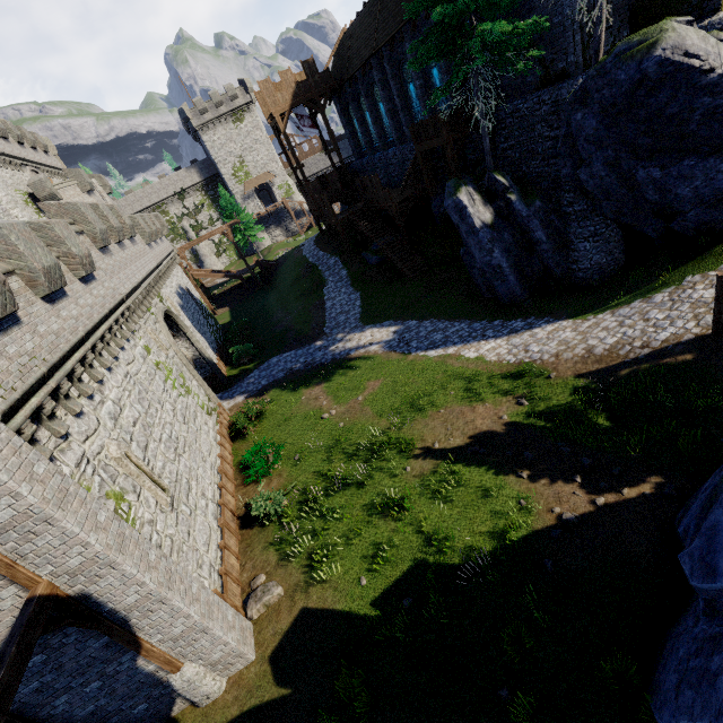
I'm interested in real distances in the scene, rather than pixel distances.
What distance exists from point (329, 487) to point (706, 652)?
33.4 feet

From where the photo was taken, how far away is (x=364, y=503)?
12.0 metres

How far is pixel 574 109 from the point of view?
12.6 meters

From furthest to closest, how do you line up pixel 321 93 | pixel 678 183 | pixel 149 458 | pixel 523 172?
1. pixel 321 93
2. pixel 523 172
3. pixel 678 183
4. pixel 149 458

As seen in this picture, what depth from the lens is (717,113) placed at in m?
10.7

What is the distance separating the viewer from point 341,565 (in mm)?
10539

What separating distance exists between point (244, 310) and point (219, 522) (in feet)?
97.7

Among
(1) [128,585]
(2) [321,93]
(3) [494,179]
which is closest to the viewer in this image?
(1) [128,585]

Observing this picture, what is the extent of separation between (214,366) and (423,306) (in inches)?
570

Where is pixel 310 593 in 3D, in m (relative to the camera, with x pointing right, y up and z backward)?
(-1.46, -6.57, -10.23)

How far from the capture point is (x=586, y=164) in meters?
13.7

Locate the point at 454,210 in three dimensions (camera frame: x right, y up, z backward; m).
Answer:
(4.58, 7.42, -17.78)

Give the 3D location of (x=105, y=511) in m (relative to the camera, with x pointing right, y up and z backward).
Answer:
(-5.23, -3.06, -7.39)

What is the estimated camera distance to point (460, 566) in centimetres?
921

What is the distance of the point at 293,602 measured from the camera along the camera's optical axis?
10227 mm

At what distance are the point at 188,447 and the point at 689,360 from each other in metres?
17.1

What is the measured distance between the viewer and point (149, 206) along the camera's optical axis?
2325 inches

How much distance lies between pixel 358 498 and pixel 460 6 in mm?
17624

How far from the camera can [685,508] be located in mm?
7816

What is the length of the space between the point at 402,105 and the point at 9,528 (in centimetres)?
2989

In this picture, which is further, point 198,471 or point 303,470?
point 303,470

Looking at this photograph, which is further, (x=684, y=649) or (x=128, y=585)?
(x=128, y=585)
